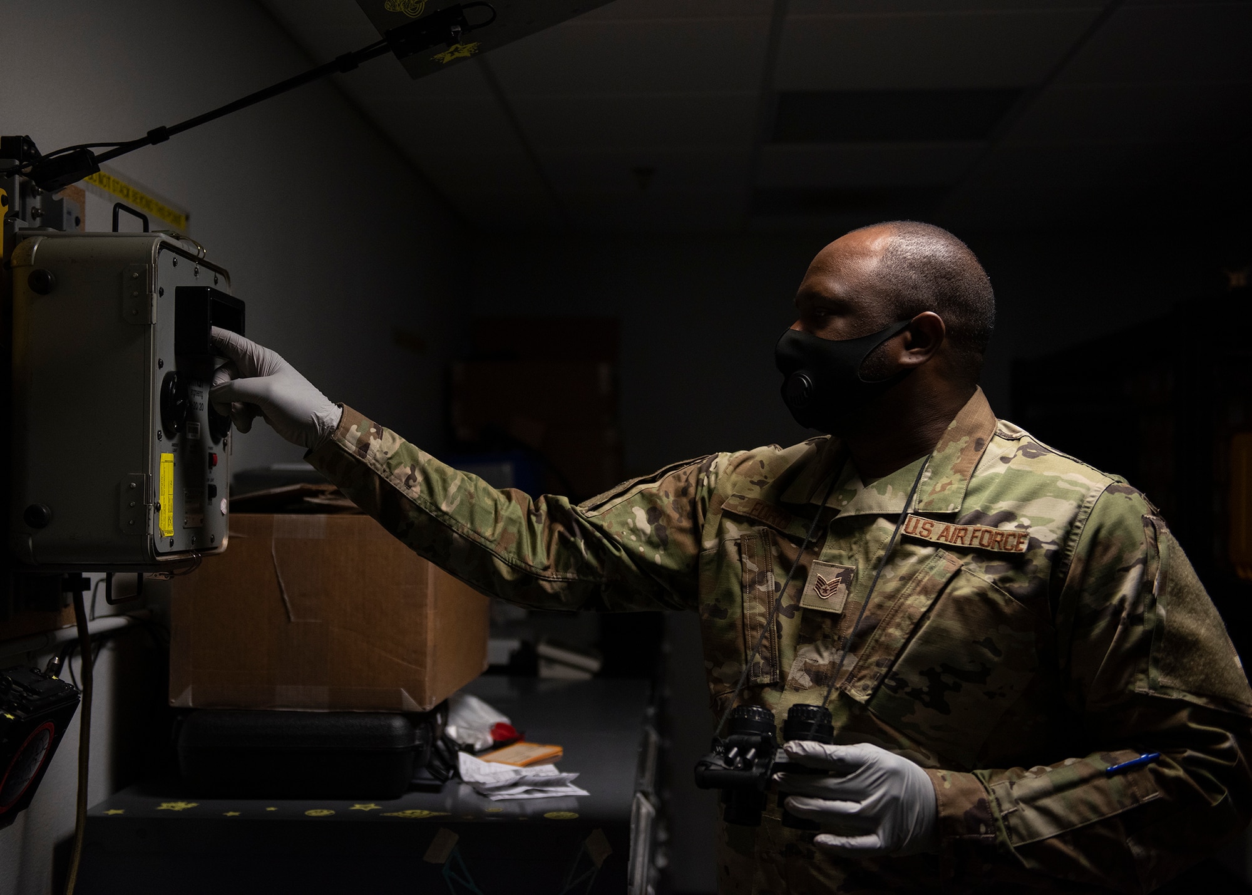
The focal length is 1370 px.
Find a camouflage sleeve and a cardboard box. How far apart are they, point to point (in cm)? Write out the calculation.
Camouflage sleeve: pixel (529, 530), depth ≈ 165.9 cm
Cardboard box: pixel (322, 622), depth ≈ 192.0 cm
Offset across the image ≈ 34.3 cm
Depth offset = 192.0 - 165.9 = 26.1 cm
Straight-line distance = sqrt(offset across the image^2 + depth offset^2) = sqrt(34.3^2 + 26.1^2) = 43.1 cm
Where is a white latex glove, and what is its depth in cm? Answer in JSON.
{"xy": [862, 800], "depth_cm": 137.8}
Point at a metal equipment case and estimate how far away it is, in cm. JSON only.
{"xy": [115, 401], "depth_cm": 151.2}
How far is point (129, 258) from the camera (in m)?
1.511
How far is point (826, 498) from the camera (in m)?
1.602
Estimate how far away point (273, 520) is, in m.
1.928
